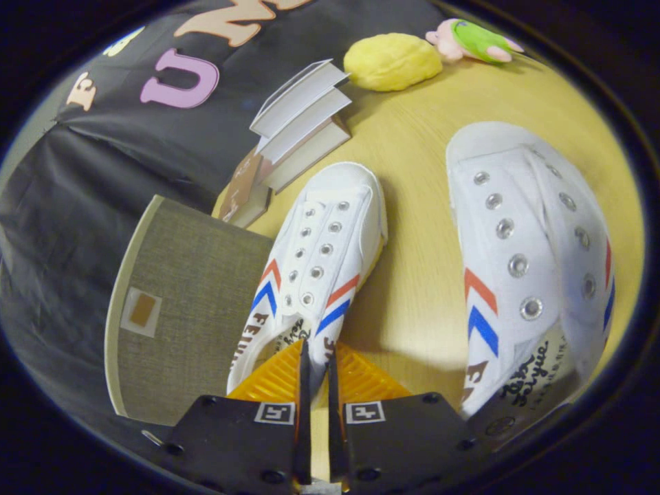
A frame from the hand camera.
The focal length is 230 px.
<question>is the spot at (x=230, y=404) behind the white canvas shoe near (x=322, y=240) depth-wise
Return a boolean.</question>
<answer>false</answer>
<question>is the spot at (x=411, y=261) behind the spot at (x=210, y=304) depth-wise
Return a boolean.</question>
<answer>false</answer>
<question>what is distance between the grey fabric storage box near (x=185, y=316) and the wooden table near (x=419, y=289)
No need to be exact.</question>
<answer>197 millimetres</answer>
<question>How far off is the grey fabric storage box near (x=185, y=316) from whoever took this picture? No need to be exact.</question>
<answer>163 millimetres</answer>
<question>How far away from the viewer does the spot at (x=392, y=308) sit? No need to be exact.</question>
<answer>157 millimetres</answer>
<question>Can you tell how far the wooden table near (x=419, y=289) is from the camera? No need to be exact.</question>
<answer>148 millimetres</answer>
<question>Camera distance of the spot at (x=180, y=342)? No need to be exact.</question>
<answer>148 millimetres</answer>
